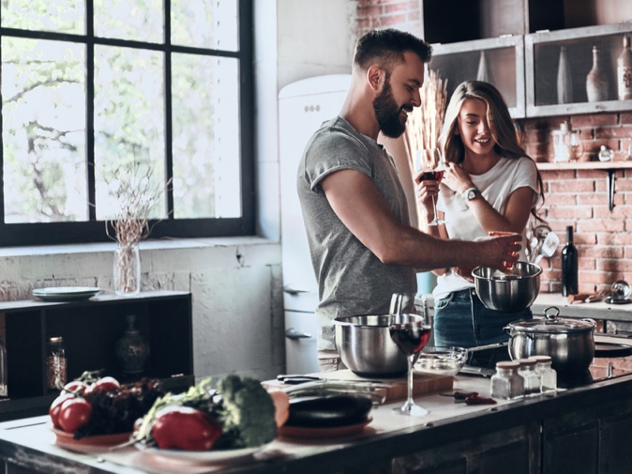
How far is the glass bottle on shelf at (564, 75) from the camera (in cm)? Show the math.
Edges: (564, 46), (564, 104)
Real size ~ 30.0 cm
Apparent size = 104 - 46 = 58 px
Focal length ~ 980 px
Distance = focal length * real size / apparent size = 980 * 30.0 / 58 = 506.9 cm
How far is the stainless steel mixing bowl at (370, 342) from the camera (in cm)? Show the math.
Edges: (338, 353), (404, 354)
Real size ~ 16.1 cm
Apparent size = sqrt((404 - 338)**2 + (354 - 353)**2) = 66 px
Distance = focal length * real size / apparent size = 980 * 16.1 / 66 = 239.1 cm
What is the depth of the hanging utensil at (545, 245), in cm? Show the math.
Edges: (555, 233), (535, 263)
Real size ~ 19.7 cm
Apparent size = sqrt((555 - 535)**2 + (263 - 233)**2) = 36 px
Distance = focal length * real size / apparent size = 980 * 19.7 / 36 = 536.3 cm
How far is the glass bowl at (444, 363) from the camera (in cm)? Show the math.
Edges: (415, 360), (465, 362)
Real size ~ 13.0 cm
Apparent size = sqrt((465 - 415)**2 + (362 - 360)**2) = 50 px
Distance = focal length * real size / apparent size = 980 * 13.0 / 50 = 254.8 cm
